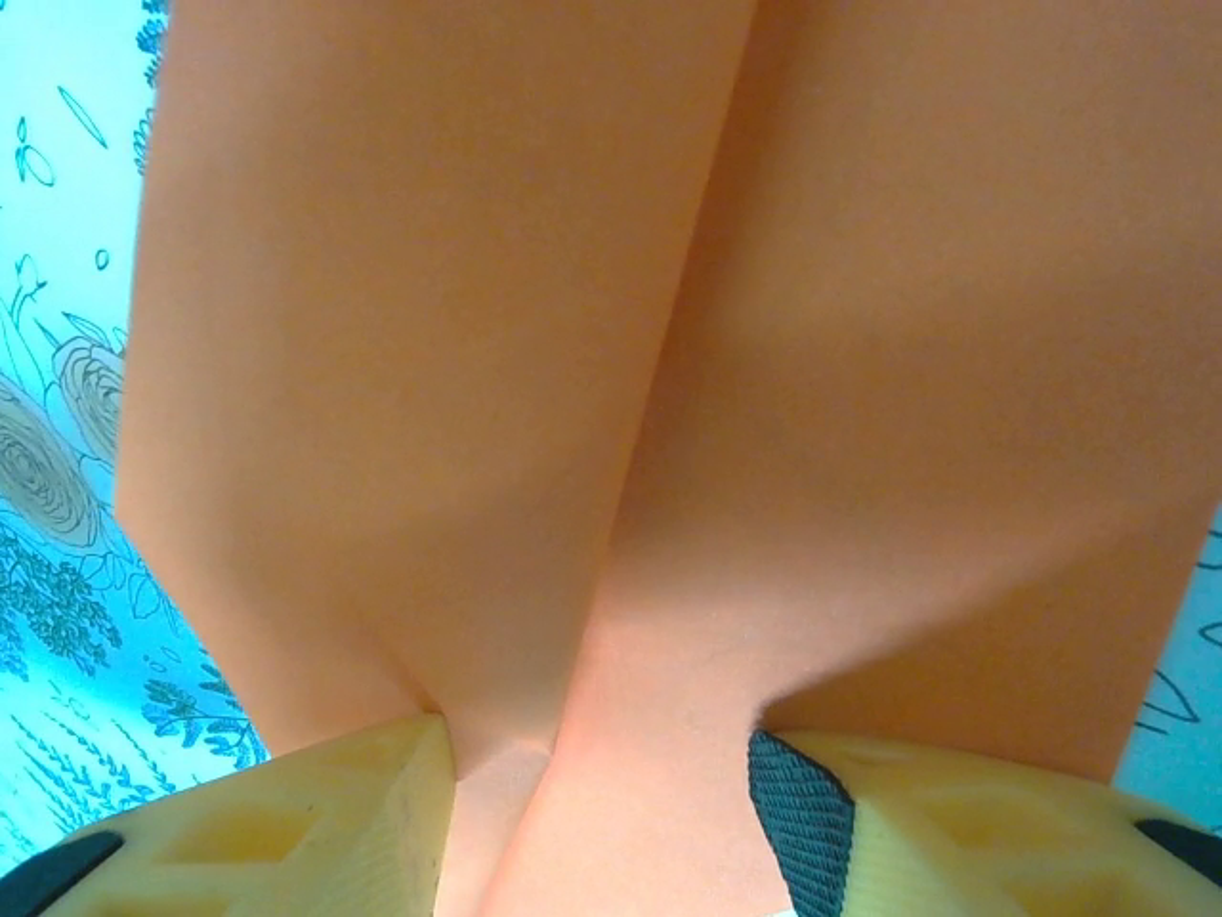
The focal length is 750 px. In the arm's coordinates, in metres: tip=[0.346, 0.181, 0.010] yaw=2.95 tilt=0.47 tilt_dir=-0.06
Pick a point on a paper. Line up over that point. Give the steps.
Paper: pixel (927, 447)
Spot straight below the gripper: (626, 742)
Offset right in the picture ≈ 0.027 m
Offset up in the picture ≈ 0.046 m
Picture right, in the arm's axes = (cos(yaw), sin(yaw)) = (cos(2.95), sin(2.95)) = (-0.982, 0.190)
Picture up, in the arm's axes = (-sin(yaw), cos(yaw)) = (-0.190, -0.982)
Move = offset right × picture right + offset up × picture up = 0.027 × (-0.982, 0.190) + 0.046 × (-0.190, -0.982) = (-0.035, -0.040) m
Goal = tip + move = (0.346, 0.181) + (-0.035, -0.040) = (0.311, 0.141) m
Distance to move = √((-0.035)² + (-0.040)²) = 0.053 m
Lined up before the move (within 0.02 m)? 0.053 ≥ 0.02, so no
